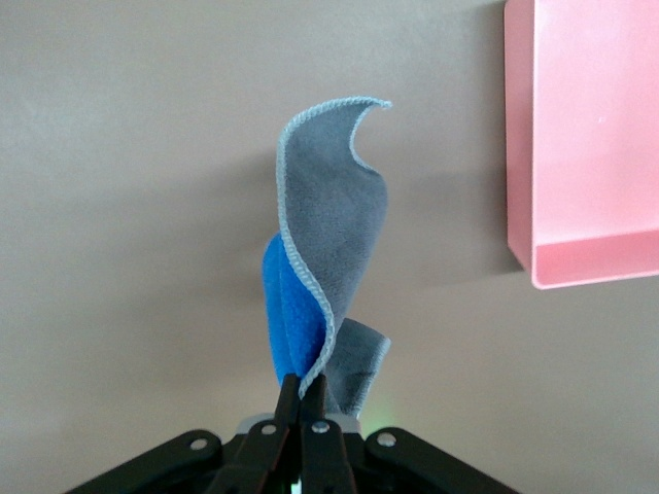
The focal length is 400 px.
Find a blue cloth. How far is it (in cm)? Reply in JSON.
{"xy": [331, 195], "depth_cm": 18.0}
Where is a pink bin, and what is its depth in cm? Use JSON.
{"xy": [582, 59], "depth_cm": 45.4}
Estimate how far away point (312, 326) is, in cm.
15.0
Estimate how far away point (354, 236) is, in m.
0.185
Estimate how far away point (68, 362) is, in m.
0.642
